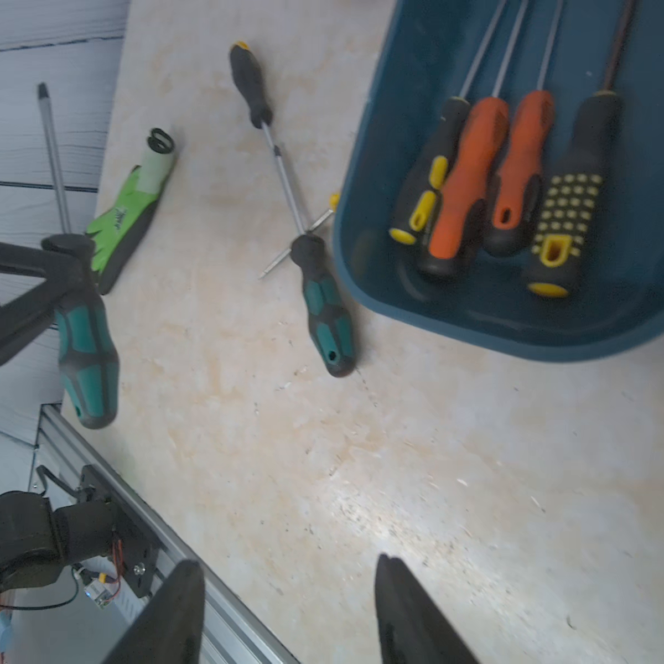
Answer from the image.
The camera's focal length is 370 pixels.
Q1. how far should the hand go to the side and up or down to be in front of the black-and-yellow screwdriver located at (417, 203)
A1. 7.6 cm right, 6.2 cm up.

Q2. Would the black-and-green-handled screwdriver located at (328, 316) remain out ahead of the end effector after it moves 10 cm forward? Answer yes or no.
A2. Yes.

Q3. Looking down the gripper's axis, how far ahead of the tips is the black-and-yellow screwdriver located at (417, 203)?
A3. 18.0 cm.

